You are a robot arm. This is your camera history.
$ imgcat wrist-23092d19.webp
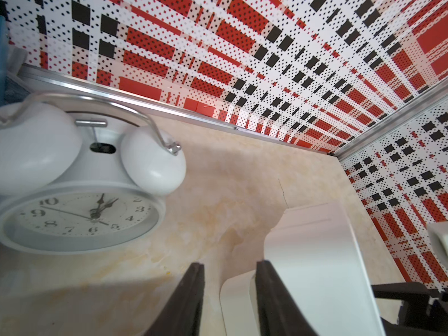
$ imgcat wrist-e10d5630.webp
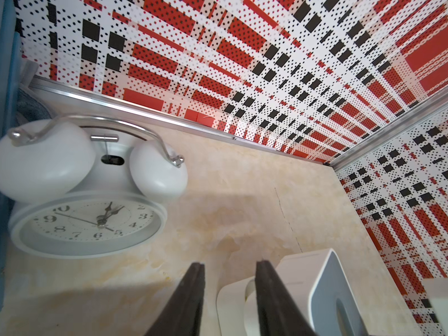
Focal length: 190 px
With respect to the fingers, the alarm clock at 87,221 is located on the left.
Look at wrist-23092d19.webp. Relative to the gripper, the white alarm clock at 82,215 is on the left.
